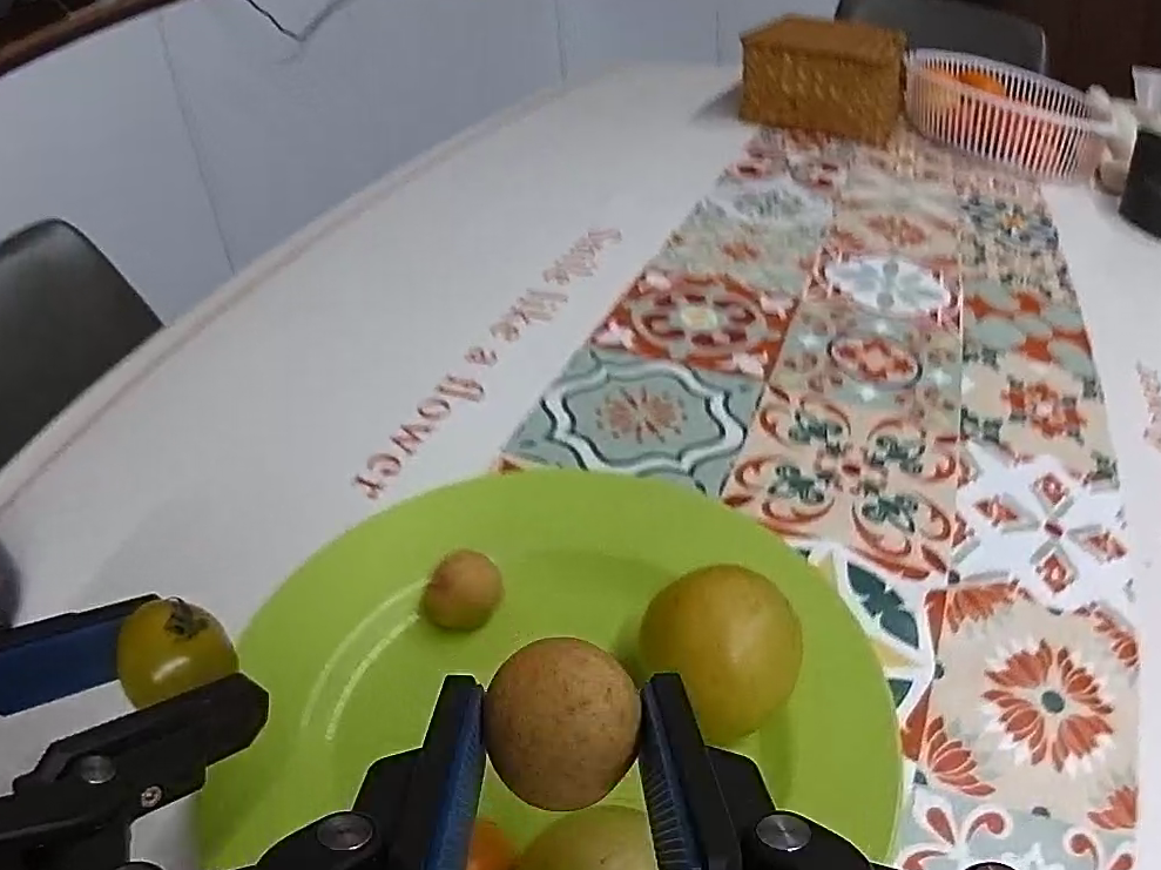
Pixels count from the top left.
What's the round brown fruit's width, in cm? -> 2.4
Between the patterned runner and the tomato, what's closest to the camera? -> tomato
Identify whichever of the plate and the round brown fruit lies farther from the camera. -> plate
